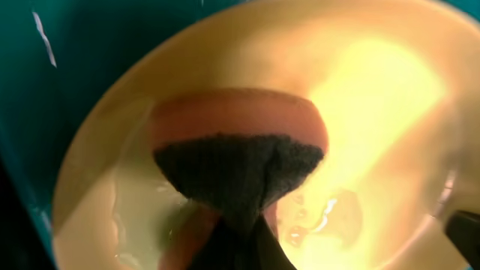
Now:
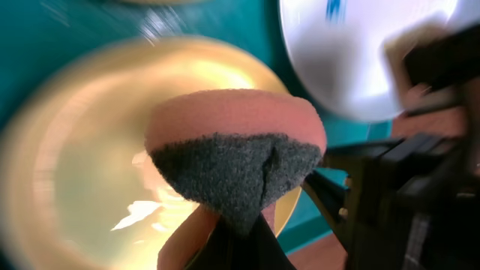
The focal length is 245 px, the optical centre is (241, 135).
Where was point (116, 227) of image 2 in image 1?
hidden
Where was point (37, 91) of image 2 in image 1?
[143, 68]
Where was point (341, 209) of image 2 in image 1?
out of view
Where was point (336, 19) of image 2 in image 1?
out of view
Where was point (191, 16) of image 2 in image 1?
out of view
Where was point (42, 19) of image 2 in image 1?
out of view
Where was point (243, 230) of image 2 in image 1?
on the gripper
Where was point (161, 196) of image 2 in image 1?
hidden
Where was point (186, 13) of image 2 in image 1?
out of view
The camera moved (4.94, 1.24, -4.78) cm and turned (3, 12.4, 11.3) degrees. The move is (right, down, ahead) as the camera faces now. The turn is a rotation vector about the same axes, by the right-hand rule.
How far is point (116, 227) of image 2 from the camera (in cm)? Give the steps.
Match in image 1: hidden, so can't triangulate
Estimated depth ≈ 15.9 cm
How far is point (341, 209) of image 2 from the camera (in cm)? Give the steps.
Match in image 1: out of view, so can't triangulate
Estimated depth ≈ 15.2 cm
